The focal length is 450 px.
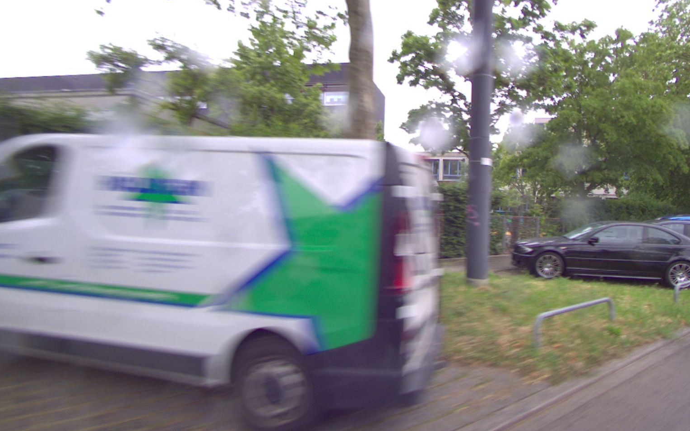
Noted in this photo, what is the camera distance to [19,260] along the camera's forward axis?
11.6 ft

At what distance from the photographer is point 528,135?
2191cm

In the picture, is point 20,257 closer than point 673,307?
Yes

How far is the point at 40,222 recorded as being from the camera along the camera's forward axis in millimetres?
3482

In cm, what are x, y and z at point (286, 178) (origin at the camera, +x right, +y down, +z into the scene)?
(-37, -23, 291)

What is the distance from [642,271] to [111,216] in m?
10.2

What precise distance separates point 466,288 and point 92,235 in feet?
18.9

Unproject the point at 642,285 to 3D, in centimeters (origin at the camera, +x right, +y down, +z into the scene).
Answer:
(635, 144, 914)

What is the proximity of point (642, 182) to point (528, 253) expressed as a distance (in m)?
24.8

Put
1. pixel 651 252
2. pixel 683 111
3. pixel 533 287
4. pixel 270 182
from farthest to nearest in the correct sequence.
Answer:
pixel 683 111, pixel 651 252, pixel 533 287, pixel 270 182

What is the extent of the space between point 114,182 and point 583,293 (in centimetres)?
727

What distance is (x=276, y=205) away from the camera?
115 inches

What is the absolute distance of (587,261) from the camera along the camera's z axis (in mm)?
9606

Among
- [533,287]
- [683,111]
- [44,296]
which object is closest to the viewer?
[44,296]

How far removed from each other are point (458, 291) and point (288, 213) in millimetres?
5048

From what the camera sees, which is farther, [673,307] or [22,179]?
[673,307]

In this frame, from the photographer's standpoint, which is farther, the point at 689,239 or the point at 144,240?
the point at 689,239

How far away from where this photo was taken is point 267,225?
2926 mm

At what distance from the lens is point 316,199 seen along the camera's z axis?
284 centimetres

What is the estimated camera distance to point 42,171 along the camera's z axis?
3.37 meters

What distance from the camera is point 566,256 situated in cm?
991

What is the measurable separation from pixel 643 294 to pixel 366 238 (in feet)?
23.4

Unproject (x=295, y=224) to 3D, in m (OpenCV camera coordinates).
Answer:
(-0.31, 0.06, 2.86)
